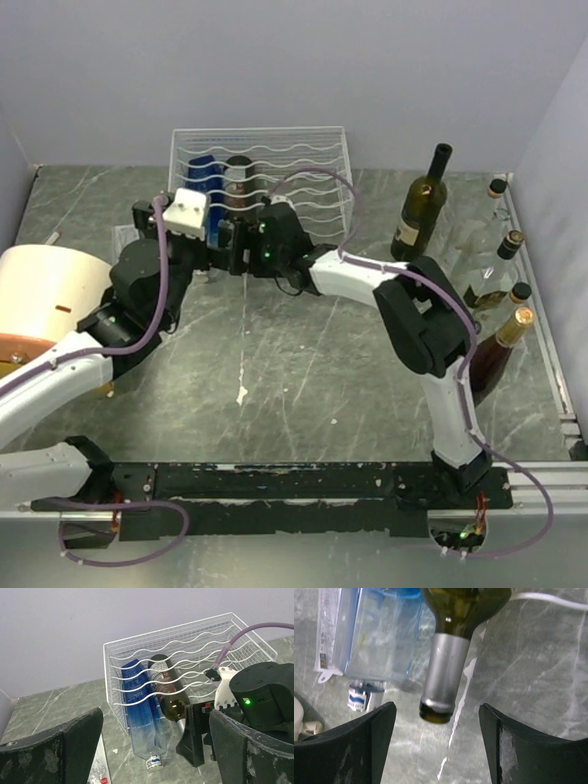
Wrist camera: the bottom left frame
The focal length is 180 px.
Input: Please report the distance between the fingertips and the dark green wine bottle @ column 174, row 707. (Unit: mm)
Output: 281 millimeters away.
